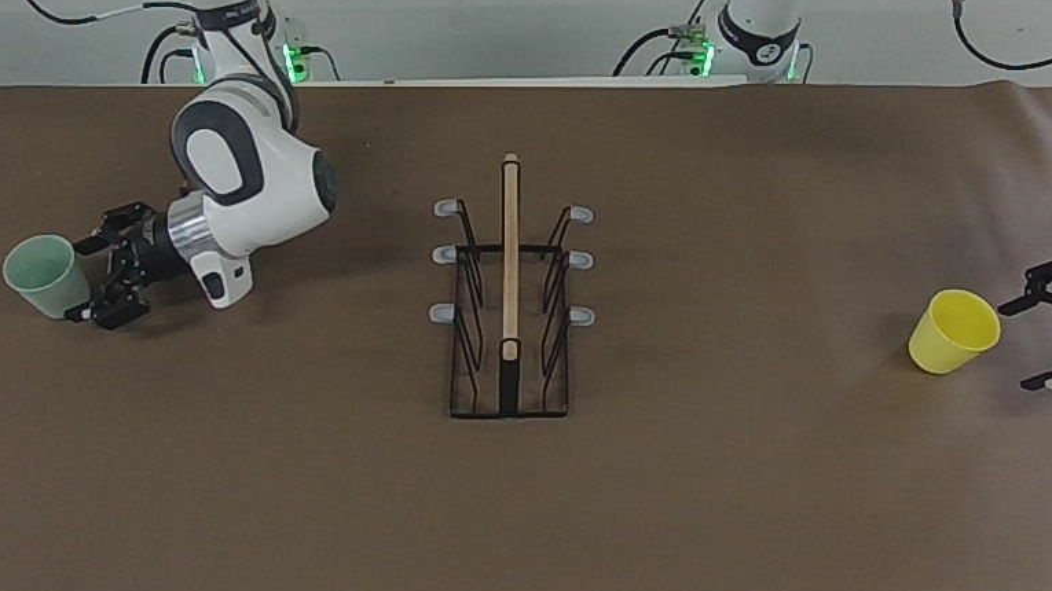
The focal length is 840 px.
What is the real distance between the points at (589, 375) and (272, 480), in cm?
36.5
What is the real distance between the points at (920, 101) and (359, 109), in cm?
82.2
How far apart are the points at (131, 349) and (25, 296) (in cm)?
14.2
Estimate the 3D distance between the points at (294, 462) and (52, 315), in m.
0.349
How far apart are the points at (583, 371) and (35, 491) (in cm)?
60.0
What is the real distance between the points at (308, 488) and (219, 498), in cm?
9.2
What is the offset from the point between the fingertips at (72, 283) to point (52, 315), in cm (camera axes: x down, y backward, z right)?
3.7, 0.0, -2.3
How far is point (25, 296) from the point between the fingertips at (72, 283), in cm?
5.9
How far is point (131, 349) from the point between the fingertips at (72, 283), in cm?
10.4
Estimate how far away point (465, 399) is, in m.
0.949
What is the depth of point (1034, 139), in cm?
120.3
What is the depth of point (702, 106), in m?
1.229
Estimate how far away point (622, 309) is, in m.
1.025
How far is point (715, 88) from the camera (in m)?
1.251
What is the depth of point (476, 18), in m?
1.936
